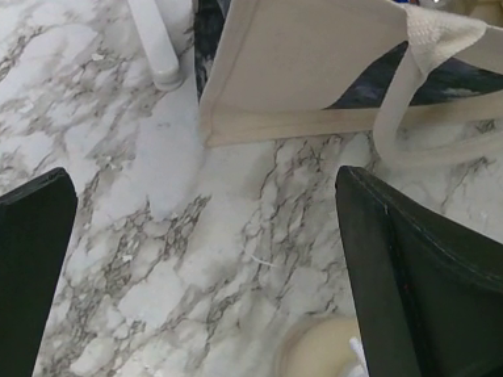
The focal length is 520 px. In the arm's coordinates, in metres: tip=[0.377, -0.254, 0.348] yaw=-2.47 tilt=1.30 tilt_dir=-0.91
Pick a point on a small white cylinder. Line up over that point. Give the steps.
Small white cylinder: pixel (154, 37)
Spot straight below the gripper: (210, 292)
Error right in the picture ≈ -0.056 m
Error up in the picture ≈ 0.232 m
Picture right, in the arm's axes = (cos(yaw), sin(yaw)) = (cos(-2.47), sin(-2.47)) = (-0.783, -0.622)
Picture up, in the arm's axes = (-sin(yaw), cos(yaw)) = (0.622, -0.783)
Move = error right · picture right + error up · picture up = -0.056 · (-0.783, -0.622) + 0.232 · (0.622, -0.783) = (0.188, -0.147) m
Goal = tip + move = (0.377, -0.254) + (0.188, -0.147) = (0.565, -0.401) m
Distance to move = √(0.188² + (-0.147)²) = 0.239 m
Lined up before moving (within 0.02 m)? 0.239 ≥ 0.02, so no
